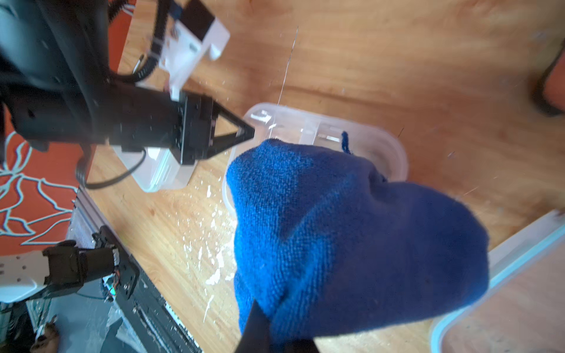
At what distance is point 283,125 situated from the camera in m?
0.301

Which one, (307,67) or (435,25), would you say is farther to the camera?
(307,67)

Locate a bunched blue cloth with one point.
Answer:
(352, 239)

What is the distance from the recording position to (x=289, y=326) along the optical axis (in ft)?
0.204

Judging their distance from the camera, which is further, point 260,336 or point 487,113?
point 487,113

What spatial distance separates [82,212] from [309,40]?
0.774m

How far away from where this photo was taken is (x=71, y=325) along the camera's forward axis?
1.925 ft

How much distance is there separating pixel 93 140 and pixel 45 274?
36.8 centimetres

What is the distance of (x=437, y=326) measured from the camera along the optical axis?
19.9 cm

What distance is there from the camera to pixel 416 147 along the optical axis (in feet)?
0.721

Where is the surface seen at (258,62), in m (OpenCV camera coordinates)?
(-0.030, -0.172, 0.332)

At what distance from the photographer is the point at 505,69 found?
0.628ft

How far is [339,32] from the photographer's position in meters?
0.272

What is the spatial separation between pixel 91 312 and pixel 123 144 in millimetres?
619

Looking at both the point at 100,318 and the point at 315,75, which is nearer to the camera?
the point at 315,75

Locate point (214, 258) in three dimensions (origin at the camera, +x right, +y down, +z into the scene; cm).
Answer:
(-10.8, 14.0, 34.5)

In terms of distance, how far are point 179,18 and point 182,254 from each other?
360 mm

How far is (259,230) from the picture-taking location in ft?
0.260
